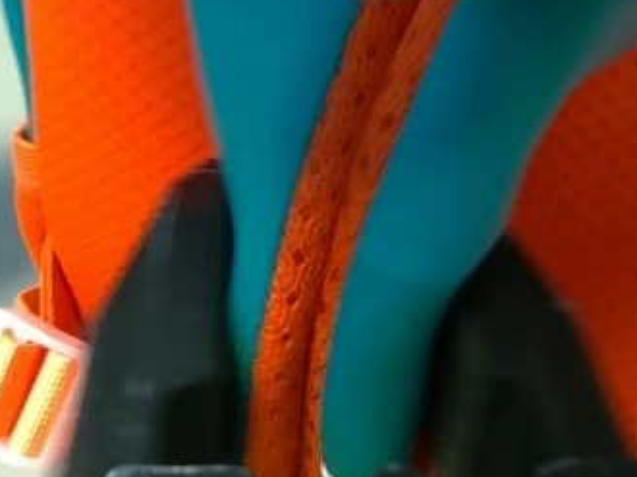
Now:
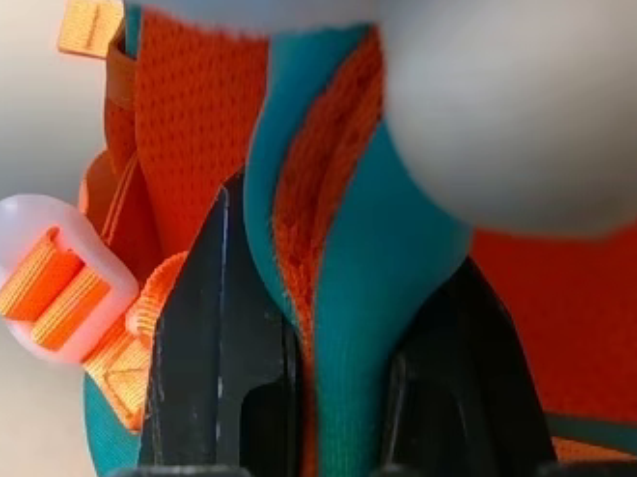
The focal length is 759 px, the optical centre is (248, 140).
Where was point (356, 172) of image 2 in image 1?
moved
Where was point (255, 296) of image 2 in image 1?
on the gripper
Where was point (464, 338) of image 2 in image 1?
on the gripper
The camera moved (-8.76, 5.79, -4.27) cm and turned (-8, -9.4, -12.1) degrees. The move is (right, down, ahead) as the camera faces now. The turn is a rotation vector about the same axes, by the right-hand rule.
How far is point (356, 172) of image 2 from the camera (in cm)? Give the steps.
In image 1: it moved, so can't triangulate
Estimated depth ~ 7.3 cm
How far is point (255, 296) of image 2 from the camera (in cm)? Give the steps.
In image 1: it moves with the camera, so can't triangulate
Estimated depth ~ 8.8 cm
